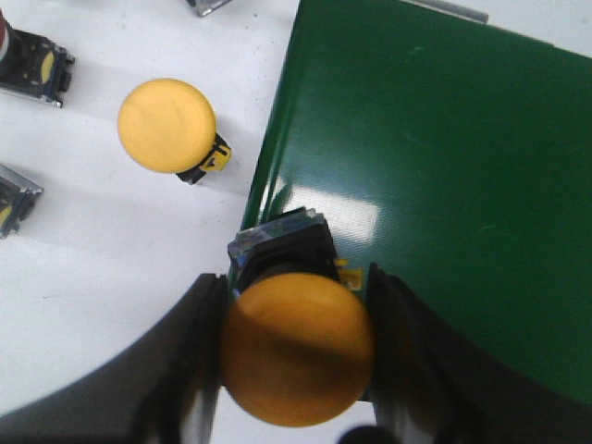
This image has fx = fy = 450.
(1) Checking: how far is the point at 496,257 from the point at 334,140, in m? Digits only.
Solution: 0.087
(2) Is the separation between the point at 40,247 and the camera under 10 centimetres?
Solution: nope
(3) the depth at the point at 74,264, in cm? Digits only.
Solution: 25.0
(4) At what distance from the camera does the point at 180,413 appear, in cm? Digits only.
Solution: 7.9
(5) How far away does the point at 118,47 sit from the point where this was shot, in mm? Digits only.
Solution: 252
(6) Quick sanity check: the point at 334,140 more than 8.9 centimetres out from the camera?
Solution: yep
